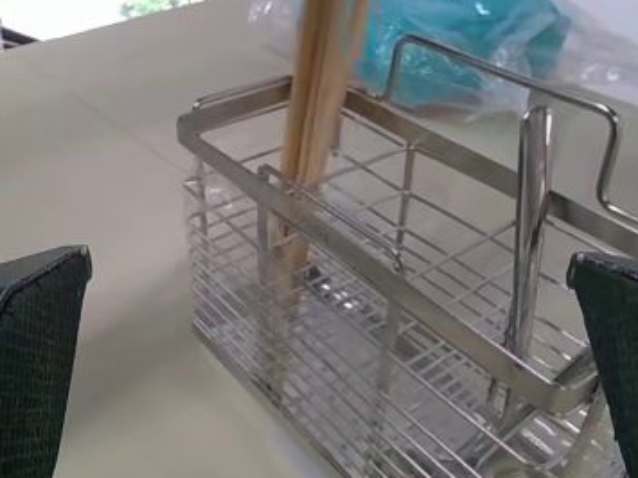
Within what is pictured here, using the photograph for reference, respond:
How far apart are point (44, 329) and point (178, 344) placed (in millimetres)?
305

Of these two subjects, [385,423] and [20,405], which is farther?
[385,423]

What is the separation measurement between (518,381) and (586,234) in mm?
66

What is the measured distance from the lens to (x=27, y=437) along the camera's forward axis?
0.073 m

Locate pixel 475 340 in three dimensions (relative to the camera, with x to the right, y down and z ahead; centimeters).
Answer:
(4.2, 2.8, 20.1)

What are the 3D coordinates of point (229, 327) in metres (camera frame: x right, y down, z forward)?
(-0.047, 0.047, 0.372)

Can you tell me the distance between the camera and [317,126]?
0.323 meters

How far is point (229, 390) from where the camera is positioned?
1.165 feet

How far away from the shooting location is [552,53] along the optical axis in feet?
2.148

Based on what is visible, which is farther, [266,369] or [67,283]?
[266,369]

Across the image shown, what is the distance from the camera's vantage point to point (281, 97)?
0.330 metres

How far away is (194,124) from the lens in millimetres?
300

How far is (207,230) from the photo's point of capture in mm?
338

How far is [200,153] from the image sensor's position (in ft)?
0.935

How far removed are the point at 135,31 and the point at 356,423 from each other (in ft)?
1.979

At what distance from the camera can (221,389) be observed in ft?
1.168

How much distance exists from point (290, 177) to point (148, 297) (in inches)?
5.05

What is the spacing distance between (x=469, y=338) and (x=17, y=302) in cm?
15.0

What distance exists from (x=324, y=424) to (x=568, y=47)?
18.61 inches

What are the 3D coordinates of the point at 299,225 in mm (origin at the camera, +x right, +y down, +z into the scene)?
(-7, -5, 239)
